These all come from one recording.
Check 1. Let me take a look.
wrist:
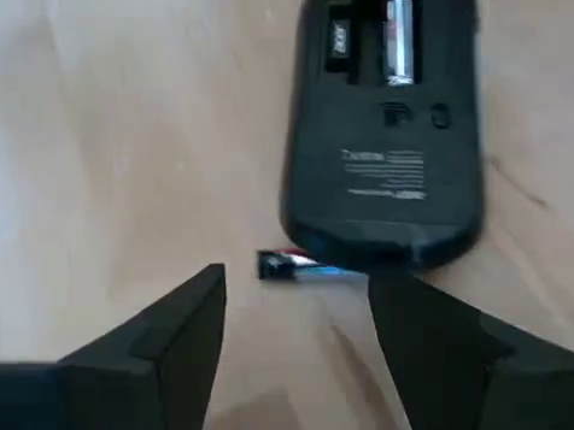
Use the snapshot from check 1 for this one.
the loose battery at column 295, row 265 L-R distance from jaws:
left: 0.002 metres
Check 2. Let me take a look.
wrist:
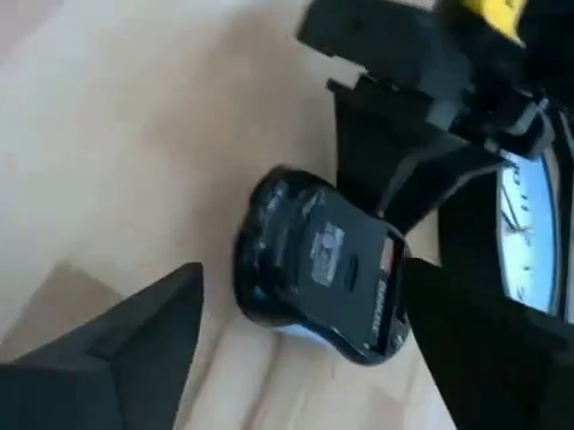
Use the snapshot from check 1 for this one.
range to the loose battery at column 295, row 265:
0.130 metres
